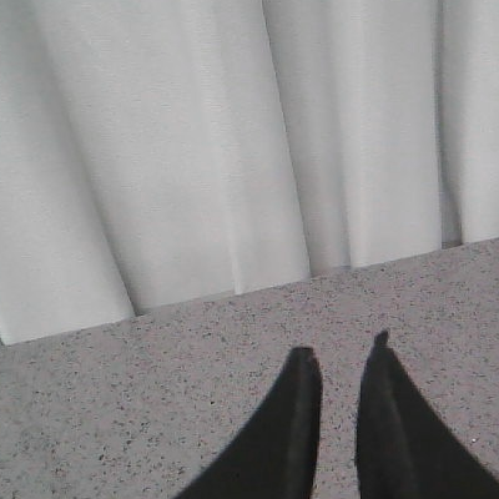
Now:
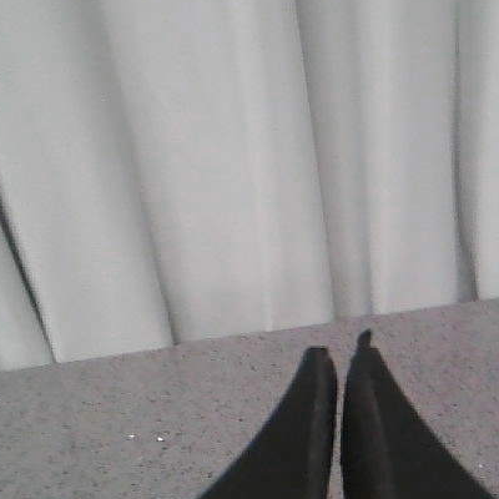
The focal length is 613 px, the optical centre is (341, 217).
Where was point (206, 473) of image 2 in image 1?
[176, 469]
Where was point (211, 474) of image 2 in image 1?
[182, 470]
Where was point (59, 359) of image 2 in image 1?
[6, 341]
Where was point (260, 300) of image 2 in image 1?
[225, 261]
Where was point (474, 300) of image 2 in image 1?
[459, 244]
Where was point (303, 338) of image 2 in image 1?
[277, 301]
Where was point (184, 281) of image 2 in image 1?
[138, 247]
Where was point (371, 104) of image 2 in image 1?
[337, 36]
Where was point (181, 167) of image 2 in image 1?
[120, 121]
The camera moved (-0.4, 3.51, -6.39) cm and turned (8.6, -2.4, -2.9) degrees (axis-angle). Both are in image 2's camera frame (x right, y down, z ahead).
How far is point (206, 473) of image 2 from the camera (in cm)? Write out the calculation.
Same point in image 1: (176, 469)
Lens distortion: small
With the camera's turn undone = (176, 469) rotated by (-8.6, 2.4, 2.9) degrees = (176, 572)
Shift in y = 572 − 473 = 99 px
Pixels from centre = 572 − 217 = 355 px
Depth = (focal length × move down − pixels from centre × move ahead) / shift = (613 × 3.51 − 355 × (-6.39)) / 99 = (2151.63 − (-2268.45)) / 99 = 4420.08 / 99 = 44.6 cm
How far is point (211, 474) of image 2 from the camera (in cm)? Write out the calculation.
Same point in image 1: (182, 470)
Lens distortion: small
With the camera's turn undone = (182, 470) rotated by (-8.6, 2.4, 2.9) degrees = (182, 574)
Shift in y = 574 − 474 = 100 px
Pixels from centre = 574 − 217 = 357 px
Depth = (focal length × move down − pixels from centre × move ahead) / shift = (613 × 3.51 − 357 × (-6.39)) / 100 = (2151.63 − (-2281.23)) / 100 = 4432.86 / 100 = 44.3 cm
